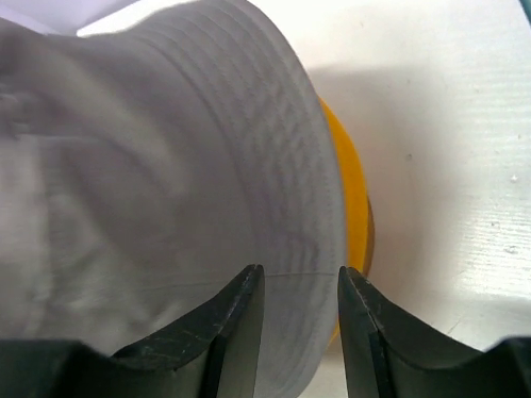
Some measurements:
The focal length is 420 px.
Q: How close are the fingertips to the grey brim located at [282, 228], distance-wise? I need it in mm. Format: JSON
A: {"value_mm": 42}
